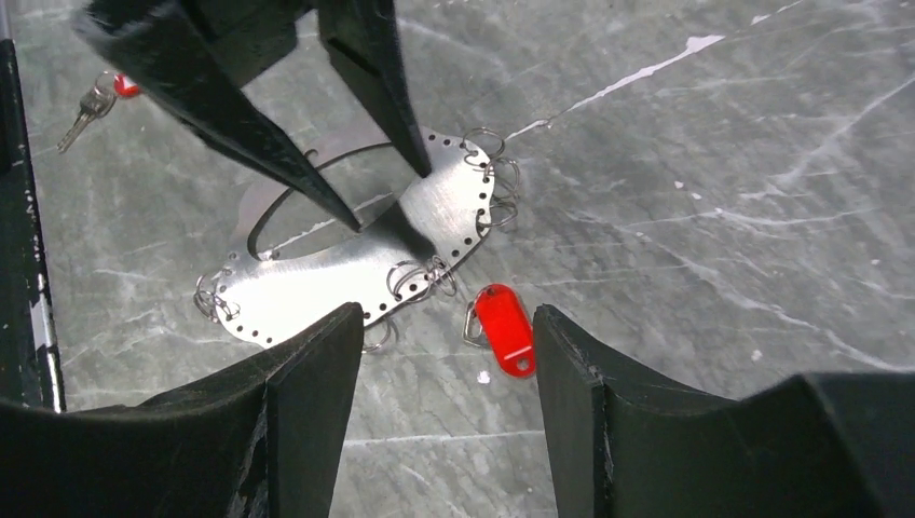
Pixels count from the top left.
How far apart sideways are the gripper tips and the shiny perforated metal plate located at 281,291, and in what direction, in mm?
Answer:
left 99 millimetres
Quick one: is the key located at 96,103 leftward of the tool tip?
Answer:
yes
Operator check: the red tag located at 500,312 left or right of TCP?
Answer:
right
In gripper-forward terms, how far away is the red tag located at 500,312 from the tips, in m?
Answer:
0.051 metres
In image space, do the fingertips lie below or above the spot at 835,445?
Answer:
above
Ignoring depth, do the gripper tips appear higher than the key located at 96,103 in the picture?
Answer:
no
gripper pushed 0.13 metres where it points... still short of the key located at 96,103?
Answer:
yes
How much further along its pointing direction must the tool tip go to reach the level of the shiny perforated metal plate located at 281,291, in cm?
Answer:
7.2 centimetres
